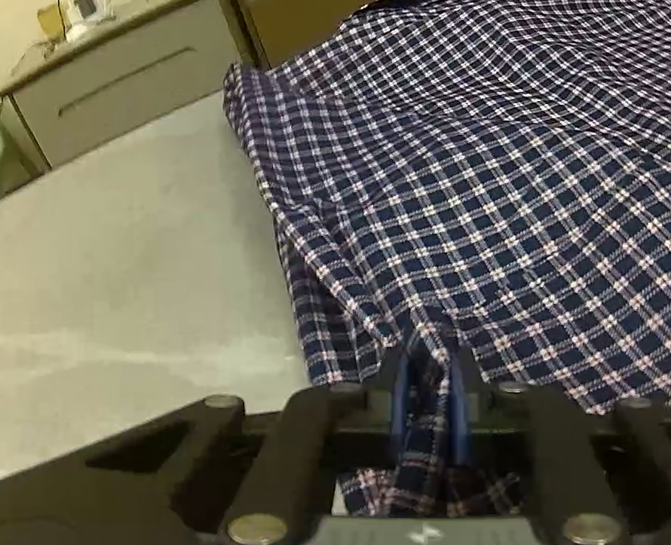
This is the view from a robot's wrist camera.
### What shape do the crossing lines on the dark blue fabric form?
Small squares

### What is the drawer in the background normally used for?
Storing things

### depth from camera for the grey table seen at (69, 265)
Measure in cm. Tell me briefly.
I'd estimate 36.0 centimetres.

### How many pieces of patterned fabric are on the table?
There is one piece of patterned fabric.

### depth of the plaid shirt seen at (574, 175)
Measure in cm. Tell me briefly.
The depth is 22.6 centimetres.

